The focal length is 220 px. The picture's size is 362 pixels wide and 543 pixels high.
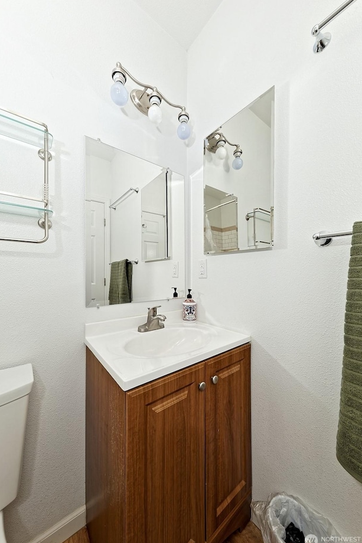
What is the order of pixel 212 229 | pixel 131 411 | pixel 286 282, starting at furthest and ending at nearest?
pixel 212 229, pixel 286 282, pixel 131 411

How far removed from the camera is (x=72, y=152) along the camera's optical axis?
1068 millimetres

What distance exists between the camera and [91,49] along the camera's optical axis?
112 cm

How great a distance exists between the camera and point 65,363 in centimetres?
104

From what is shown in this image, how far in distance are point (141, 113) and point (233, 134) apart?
0.55 metres

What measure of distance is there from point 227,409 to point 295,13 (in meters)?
1.70

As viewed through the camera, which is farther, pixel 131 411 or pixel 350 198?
pixel 350 198

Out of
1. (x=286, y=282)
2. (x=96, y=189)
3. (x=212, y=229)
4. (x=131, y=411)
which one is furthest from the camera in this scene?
(x=212, y=229)

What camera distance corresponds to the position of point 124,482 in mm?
654

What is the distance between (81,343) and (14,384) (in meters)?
0.31

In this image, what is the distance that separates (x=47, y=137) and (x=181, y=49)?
4.08ft

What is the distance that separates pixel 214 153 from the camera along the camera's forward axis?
4.33 ft

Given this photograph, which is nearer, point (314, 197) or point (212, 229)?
point (314, 197)

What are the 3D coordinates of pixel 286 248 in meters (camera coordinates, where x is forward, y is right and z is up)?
(0.97, 0.46, 0.10)

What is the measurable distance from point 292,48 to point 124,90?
763 millimetres

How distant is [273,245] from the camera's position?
3.32 ft

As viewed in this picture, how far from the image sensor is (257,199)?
1.09 m

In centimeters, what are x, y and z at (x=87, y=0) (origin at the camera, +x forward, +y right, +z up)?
(111, -46, 134)

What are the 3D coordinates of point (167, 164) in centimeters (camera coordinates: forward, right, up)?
(145, -9, 69)

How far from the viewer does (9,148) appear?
903 mm

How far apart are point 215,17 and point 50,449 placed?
2457 mm

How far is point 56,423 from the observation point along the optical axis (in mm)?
1006

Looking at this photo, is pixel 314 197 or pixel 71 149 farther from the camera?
pixel 71 149
